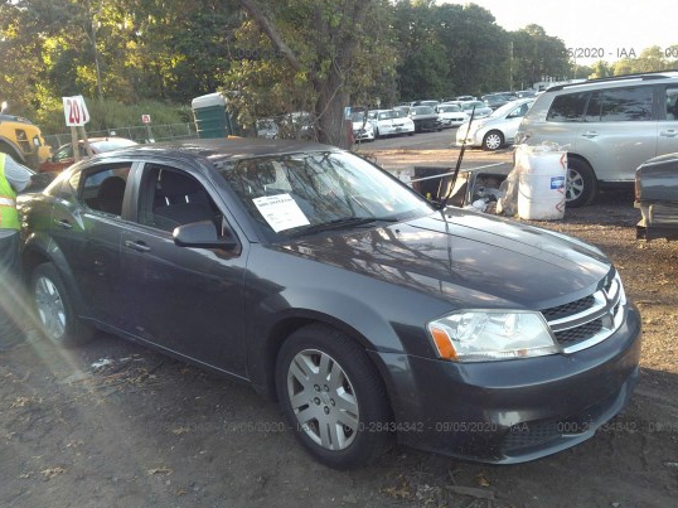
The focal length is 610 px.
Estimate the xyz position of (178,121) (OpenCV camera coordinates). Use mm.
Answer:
(-10261, -8434, 39280)

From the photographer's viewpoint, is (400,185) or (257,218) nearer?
(257,218)

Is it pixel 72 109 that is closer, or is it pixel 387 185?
pixel 387 185

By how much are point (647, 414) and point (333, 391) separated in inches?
73.0

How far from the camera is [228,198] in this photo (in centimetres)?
350

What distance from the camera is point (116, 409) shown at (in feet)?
12.9

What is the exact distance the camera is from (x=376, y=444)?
2.83m

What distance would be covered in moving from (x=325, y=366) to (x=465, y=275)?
796 mm

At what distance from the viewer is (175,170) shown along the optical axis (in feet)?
12.8

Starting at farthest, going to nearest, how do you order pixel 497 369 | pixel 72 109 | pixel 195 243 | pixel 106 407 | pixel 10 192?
1. pixel 72 109
2. pixel 10 192
3. pixel 106 407
4. pixel 195 243
5. pixel 497 369

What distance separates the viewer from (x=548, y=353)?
8.71 ft

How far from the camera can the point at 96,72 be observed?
39.2m

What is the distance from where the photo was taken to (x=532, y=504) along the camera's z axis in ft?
9.10

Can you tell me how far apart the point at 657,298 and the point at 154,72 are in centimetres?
4337

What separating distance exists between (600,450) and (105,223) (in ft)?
11.2

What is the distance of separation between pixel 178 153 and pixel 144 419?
170cm

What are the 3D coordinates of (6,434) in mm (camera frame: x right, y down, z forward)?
(-2043, 1109, 3719)

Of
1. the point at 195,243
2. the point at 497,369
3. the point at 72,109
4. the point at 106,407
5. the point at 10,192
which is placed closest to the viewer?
the point at 497,369

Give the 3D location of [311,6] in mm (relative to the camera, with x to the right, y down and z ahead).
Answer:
(-339, -3083, 7743)

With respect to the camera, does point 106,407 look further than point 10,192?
No

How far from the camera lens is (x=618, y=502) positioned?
274cm

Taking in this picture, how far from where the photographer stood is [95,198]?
451cm

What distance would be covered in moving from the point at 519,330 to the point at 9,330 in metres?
4.37
